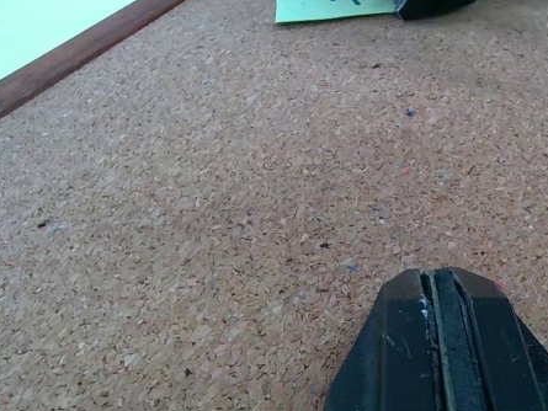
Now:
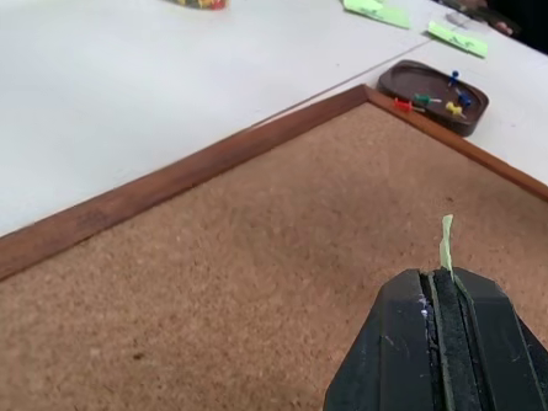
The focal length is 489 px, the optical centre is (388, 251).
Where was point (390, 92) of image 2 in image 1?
out of view
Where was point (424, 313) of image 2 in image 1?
on the gripper
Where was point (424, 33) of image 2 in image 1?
out of view
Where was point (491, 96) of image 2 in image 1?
out of view
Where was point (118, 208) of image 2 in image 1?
[22, 91]
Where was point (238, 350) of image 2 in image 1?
[168, 187]
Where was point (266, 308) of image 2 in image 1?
[202, 138]
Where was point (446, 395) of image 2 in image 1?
on the gripper
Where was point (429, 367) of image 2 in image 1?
on the gripper
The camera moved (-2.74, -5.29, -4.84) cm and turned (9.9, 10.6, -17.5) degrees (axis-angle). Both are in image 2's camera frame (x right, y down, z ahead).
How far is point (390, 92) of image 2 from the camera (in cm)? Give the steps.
In image 1: out of view, so can't triangulate
Depth by eye ≈ 39.0 cm
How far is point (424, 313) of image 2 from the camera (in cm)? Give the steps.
In image 1: it moves with the camera, so can't triangulate
Depth by eye ≈ 7.3 cm
